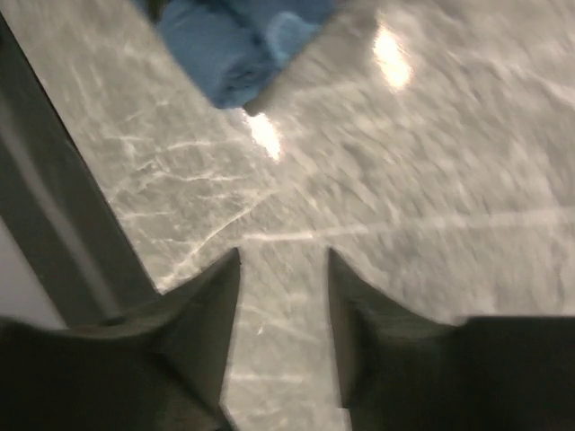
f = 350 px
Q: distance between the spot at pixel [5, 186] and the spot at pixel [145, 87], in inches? Around 7.3in, point to point.
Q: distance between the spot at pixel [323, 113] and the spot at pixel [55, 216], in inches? Around 10.7in, point to point.
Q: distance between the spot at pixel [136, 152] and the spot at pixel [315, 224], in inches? Around 6.6in, point to point.
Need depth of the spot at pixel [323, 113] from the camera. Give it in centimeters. 25.9cm.
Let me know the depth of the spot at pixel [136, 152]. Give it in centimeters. Close to 30.4cm.
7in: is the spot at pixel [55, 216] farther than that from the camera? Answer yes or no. Yes
